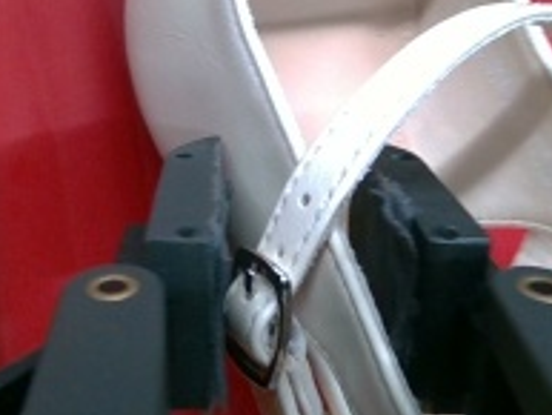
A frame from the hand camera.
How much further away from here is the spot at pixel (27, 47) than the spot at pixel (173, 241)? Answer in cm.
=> about 5.0 cm
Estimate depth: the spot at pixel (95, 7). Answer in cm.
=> about 13.3 cm
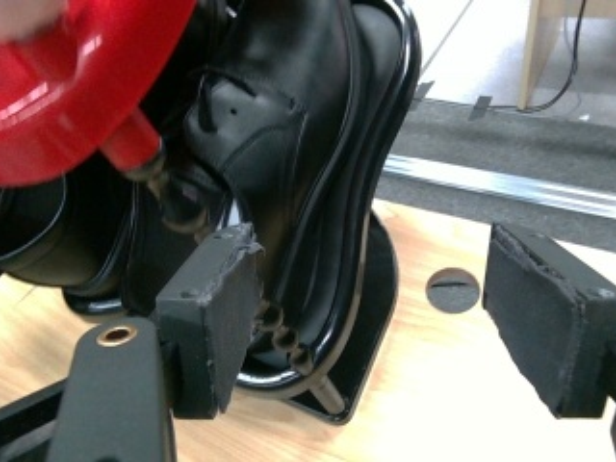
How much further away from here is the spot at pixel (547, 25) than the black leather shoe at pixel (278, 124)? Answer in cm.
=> about 114.2 cm
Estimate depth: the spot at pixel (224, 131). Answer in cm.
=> about 23.0 cm
